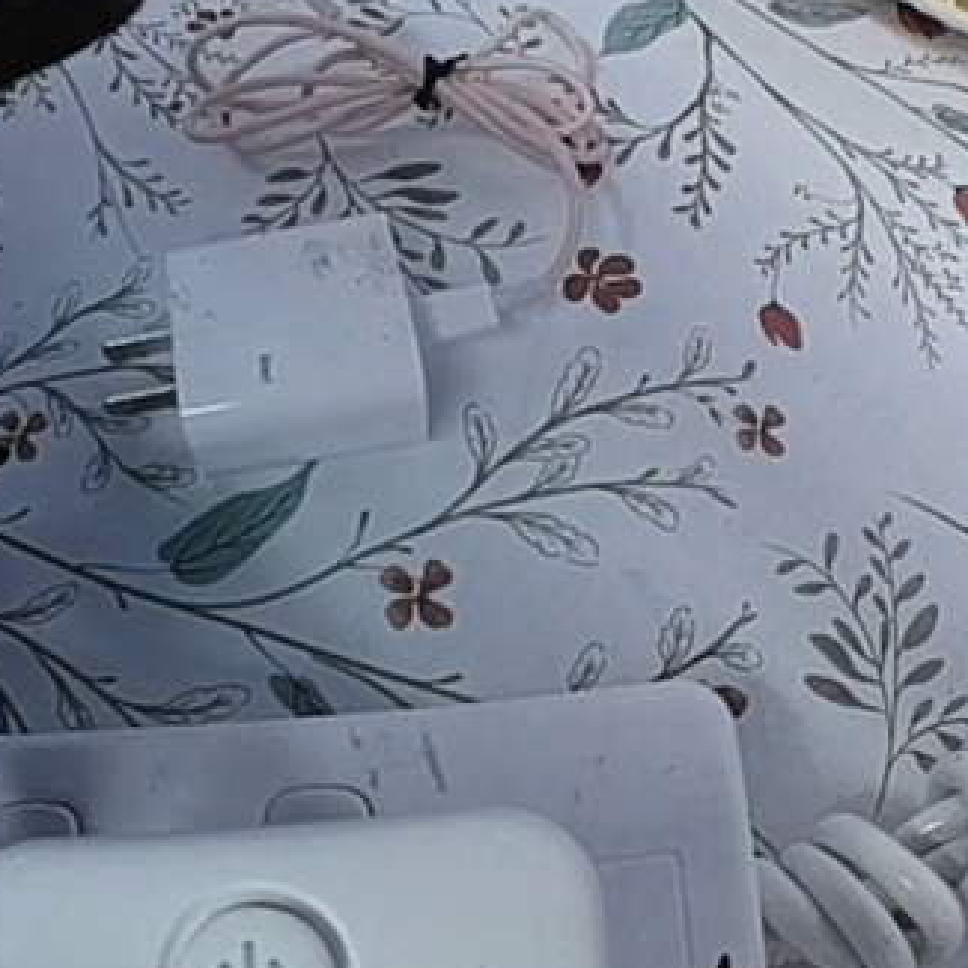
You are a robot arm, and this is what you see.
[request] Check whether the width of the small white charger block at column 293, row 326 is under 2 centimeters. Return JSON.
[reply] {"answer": false}
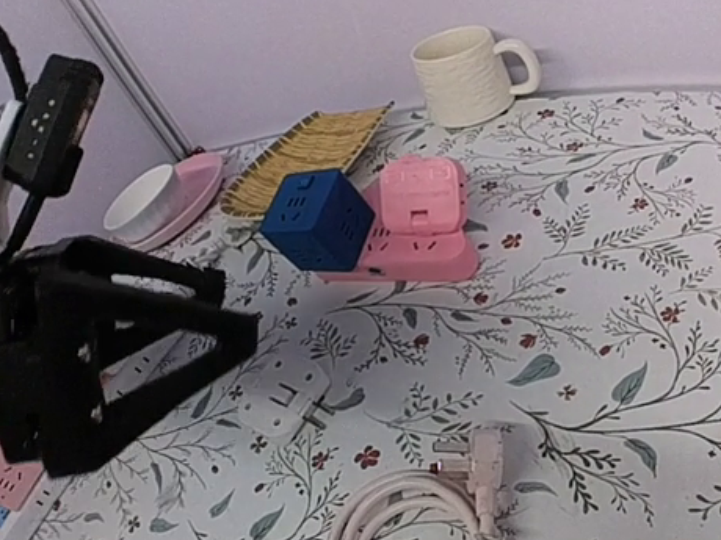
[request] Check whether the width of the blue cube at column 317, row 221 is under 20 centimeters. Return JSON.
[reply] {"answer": true}
